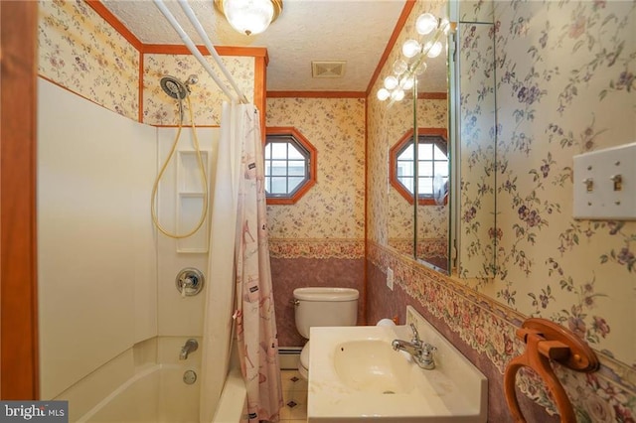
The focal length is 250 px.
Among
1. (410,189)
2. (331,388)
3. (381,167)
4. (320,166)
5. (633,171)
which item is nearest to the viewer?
(633,171)

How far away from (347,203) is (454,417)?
1642 mm

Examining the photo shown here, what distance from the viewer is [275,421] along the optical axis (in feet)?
5.10

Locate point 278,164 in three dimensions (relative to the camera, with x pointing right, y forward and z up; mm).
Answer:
(-348, 2256, 419)

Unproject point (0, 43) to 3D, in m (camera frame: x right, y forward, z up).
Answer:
(-0.41, 0.33, 0.22)

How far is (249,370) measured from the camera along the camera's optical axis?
1356 millimetres

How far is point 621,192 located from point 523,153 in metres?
0.22

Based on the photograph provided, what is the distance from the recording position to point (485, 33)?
26.0 inches

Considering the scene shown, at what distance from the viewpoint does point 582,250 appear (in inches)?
17.2

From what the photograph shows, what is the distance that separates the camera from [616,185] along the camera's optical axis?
37cm

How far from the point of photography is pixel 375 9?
1.27m

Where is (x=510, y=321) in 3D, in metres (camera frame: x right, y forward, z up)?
(0.45, 0.59, -0.25)

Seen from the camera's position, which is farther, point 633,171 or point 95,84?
point 95,84

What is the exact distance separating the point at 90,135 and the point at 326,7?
4.28 feet

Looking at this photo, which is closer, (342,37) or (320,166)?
(342,37)

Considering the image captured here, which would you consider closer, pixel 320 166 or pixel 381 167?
pixel 381 167

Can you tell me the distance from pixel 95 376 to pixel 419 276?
5.37 feet

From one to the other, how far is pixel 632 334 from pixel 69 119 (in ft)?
5.96

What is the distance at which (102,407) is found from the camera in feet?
4.13

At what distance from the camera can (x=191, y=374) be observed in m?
1.54

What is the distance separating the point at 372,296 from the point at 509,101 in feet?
5.41

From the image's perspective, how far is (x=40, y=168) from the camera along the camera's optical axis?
1020mm

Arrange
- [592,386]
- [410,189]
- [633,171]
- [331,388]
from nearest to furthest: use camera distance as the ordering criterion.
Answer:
[633,171] < [592,386] < [331,388] < [410,189]
